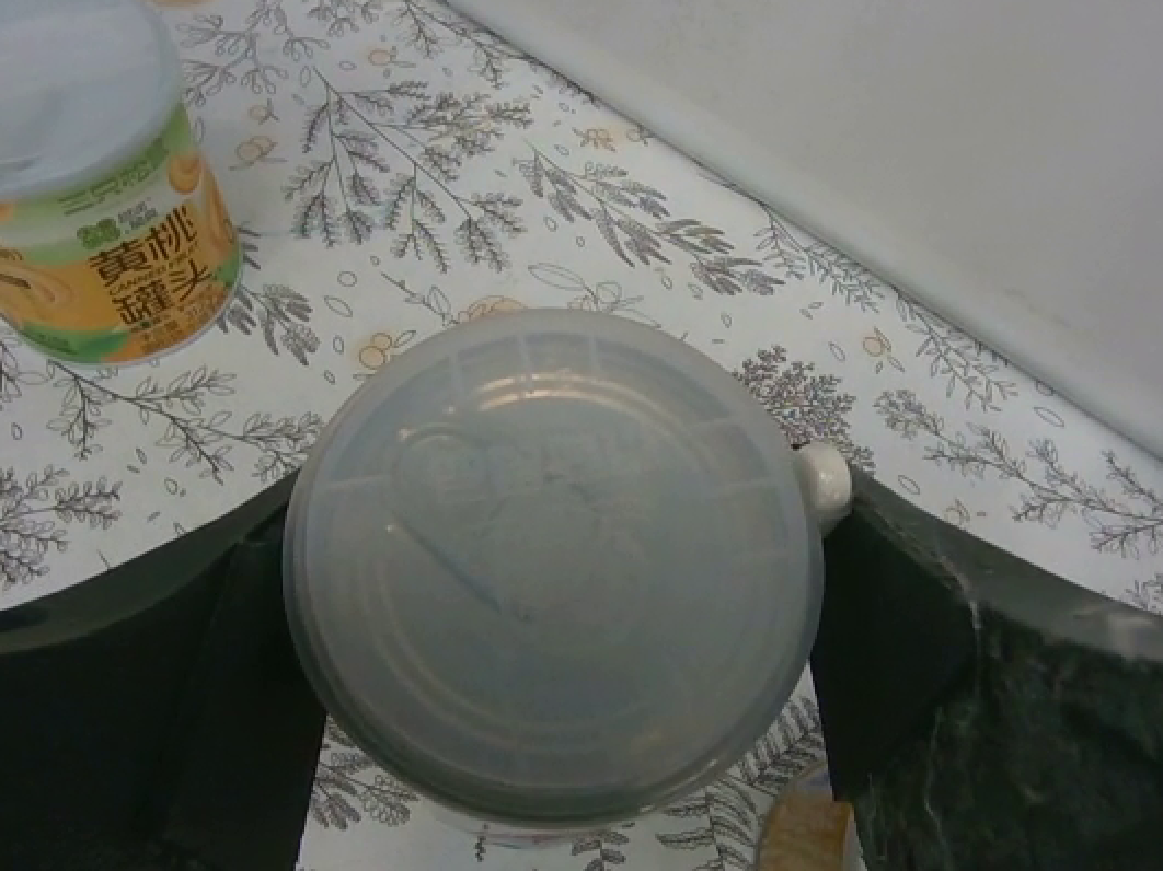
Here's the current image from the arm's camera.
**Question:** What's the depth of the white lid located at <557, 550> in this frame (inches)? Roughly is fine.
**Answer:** 4 inches

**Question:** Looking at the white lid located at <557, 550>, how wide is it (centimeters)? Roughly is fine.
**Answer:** 6 centimeters

